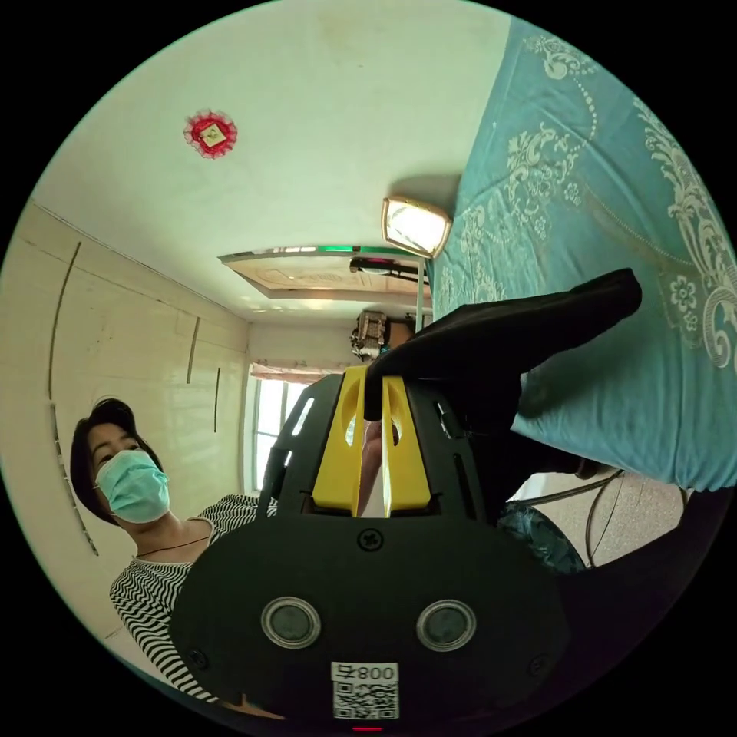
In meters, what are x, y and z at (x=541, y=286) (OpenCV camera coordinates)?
(0.418, -0.213, 0.387)

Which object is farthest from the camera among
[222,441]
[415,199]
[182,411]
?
[222,441]

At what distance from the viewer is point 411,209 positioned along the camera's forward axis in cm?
103.8

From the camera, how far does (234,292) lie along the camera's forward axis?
8.867 ft

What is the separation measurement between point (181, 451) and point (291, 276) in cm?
320.4

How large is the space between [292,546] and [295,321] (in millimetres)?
4176

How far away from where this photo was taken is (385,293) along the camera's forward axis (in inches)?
107.45

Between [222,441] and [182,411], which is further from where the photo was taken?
[222,441]

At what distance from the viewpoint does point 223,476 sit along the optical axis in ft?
11.574

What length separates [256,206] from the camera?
1.102 metres

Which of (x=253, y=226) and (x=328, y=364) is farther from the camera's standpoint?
(x=328, y=364)

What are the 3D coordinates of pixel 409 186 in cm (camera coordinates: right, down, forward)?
(24.1, -108.2, 92.7)

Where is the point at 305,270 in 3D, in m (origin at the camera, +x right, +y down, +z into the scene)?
(-0.682, -1.145, 2.128)

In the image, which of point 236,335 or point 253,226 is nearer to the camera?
point 253,226

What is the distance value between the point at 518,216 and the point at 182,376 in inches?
156.35

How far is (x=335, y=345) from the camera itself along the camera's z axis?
3.881 metres

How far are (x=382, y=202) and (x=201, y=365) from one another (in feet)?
11.615

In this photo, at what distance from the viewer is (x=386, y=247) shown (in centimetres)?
163.5

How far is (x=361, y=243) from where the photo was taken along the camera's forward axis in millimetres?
1615

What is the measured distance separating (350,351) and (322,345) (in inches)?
21.08

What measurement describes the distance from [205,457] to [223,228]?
12.216 ft

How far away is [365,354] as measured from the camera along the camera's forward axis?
3242mm

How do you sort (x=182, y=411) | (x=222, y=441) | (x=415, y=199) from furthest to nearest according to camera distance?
(x=222, y=441)
(x=182, y=411)
(x=415, y=199)
